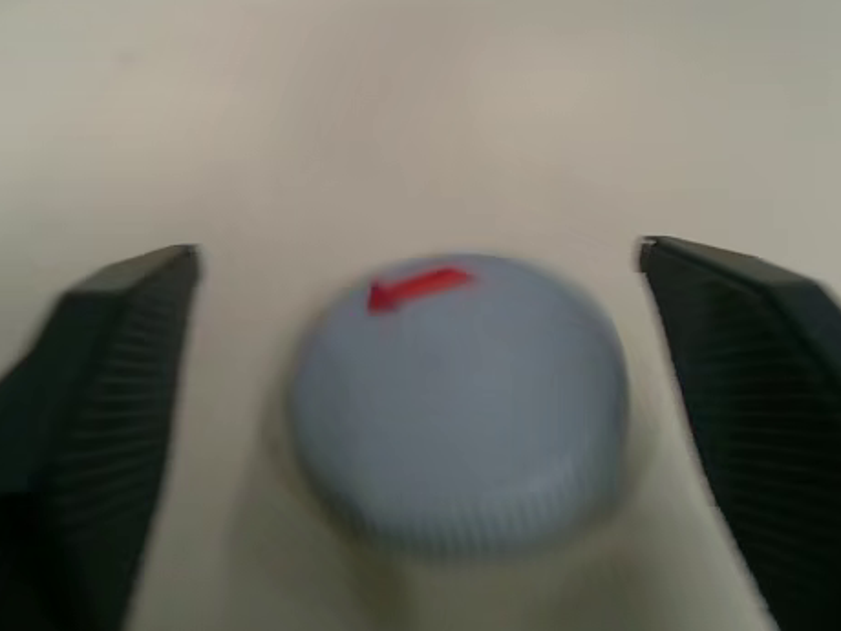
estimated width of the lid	2 in
